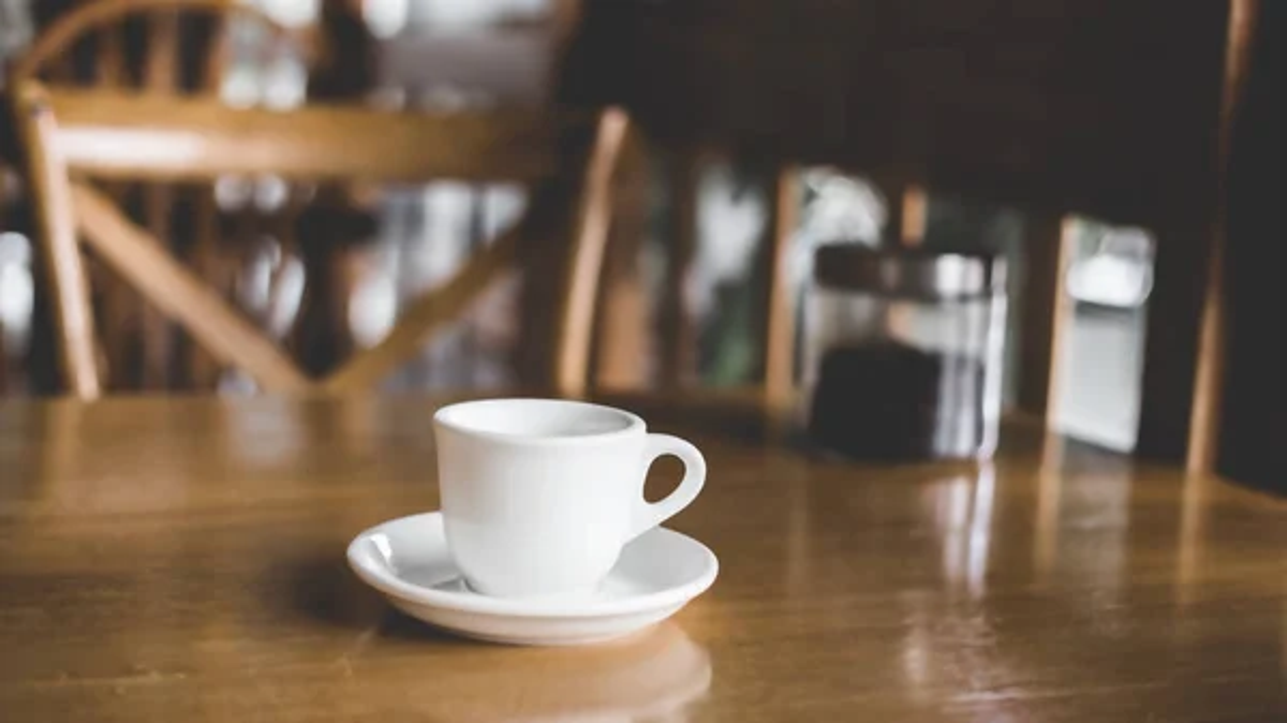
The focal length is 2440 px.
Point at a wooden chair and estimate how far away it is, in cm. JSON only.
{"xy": [314, 157], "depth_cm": 151.1}
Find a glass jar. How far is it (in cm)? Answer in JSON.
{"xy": [904, 352], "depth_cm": 124.0}
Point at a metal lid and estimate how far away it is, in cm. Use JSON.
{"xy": [910, 271], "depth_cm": 123.6}
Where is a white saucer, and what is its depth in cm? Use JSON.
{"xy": [507, 621], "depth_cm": 90.2}
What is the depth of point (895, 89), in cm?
175.1
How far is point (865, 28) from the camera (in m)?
1.816
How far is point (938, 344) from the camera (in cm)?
124.3
